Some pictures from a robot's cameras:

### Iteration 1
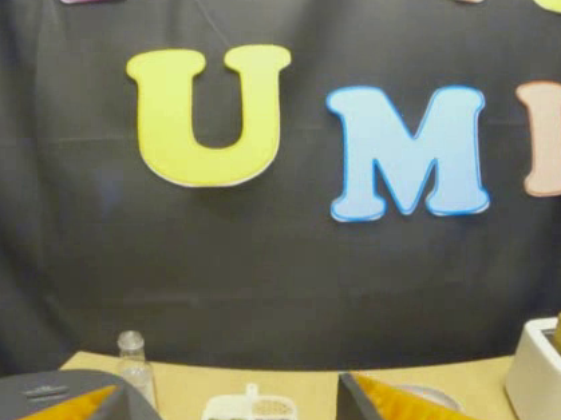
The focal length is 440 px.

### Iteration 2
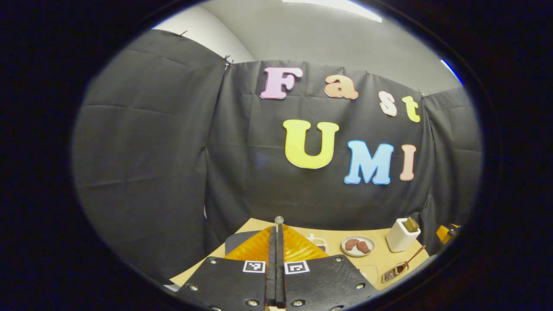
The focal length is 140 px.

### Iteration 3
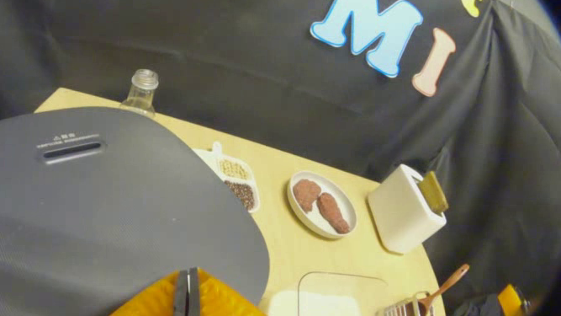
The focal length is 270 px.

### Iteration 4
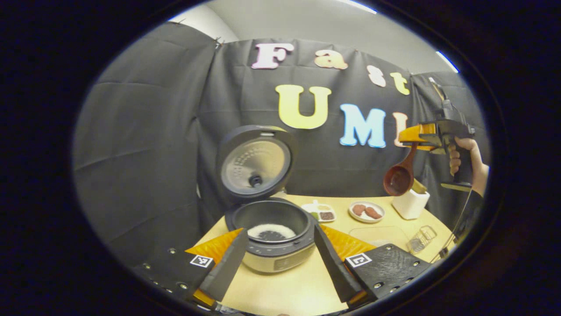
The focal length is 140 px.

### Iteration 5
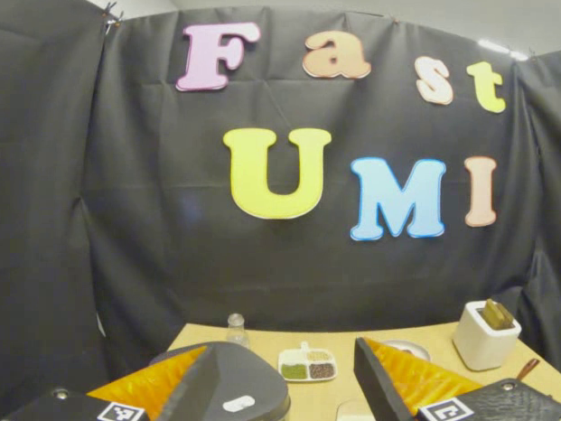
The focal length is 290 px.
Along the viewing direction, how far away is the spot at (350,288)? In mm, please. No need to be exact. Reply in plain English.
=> The image puts the spot at (350,288) at a depth of 1016 mm.
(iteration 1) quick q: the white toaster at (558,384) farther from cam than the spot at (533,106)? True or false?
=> false
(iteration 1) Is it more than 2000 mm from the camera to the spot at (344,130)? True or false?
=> false
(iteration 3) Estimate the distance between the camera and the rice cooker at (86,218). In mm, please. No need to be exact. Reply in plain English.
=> Measured from the camera, the rice cooker at (86,218) is 130 mm away.
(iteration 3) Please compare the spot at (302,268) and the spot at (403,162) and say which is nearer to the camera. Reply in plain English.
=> Weighing the spot at (302,268) against the spot at (403,162) for camera distance, the nearer is the spot at (302,268).
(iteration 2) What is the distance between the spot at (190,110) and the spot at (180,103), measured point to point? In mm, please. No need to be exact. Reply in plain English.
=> The distance separating the spot at (190,110) and the spot at (180,103) is roughly 98 mm.
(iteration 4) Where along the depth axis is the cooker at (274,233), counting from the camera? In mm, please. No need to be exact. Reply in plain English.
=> The distance between the lens and the cooker at (274,233) is 409 mm.
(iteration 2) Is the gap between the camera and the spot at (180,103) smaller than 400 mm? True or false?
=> false
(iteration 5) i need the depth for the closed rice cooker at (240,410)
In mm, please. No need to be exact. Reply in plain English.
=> The camera is separated from the closed rice cooker at (240,410) by 345 mm.
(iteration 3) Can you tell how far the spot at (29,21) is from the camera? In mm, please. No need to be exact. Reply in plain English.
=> The scene depth at the spot at (29,21) is 334 mm.
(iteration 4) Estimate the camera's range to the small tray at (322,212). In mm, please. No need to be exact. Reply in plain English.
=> From where the picture was taken, the small tray at (322,212) is about 623 mm away.
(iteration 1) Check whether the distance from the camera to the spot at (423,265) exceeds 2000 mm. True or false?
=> false
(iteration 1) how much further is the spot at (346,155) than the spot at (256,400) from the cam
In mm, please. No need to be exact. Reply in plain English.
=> The front-to-back separation from the spot at (256,400) back to the spot at (346,155) is 173 mm.
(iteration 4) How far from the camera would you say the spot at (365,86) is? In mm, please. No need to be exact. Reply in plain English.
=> The depth of the spot at (365,86) is 775 mm.
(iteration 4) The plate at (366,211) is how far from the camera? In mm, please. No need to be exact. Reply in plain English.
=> Seen from the camera, the plate at (366,211) lies at a depth of 596 mm.
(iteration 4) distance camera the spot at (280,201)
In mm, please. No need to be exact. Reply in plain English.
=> Seen from the camera, the spot at (280,201) lies at a depth of 451 mm.
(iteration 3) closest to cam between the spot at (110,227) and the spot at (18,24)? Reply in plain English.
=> Depth-wise, of the spot at (110,227) and the spot at (18,24), the nearer is the spot at (110,227).
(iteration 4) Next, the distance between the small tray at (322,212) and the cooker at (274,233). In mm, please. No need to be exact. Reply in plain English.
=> Taking depth into account, the small tray at (322,212) and the cooker at (274,233) are 309 mm apart.
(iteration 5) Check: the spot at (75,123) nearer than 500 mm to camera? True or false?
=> false
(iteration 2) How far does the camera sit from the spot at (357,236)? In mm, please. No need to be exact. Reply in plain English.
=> Measured from the camera, the spot at (357,236) is 606 mm away.
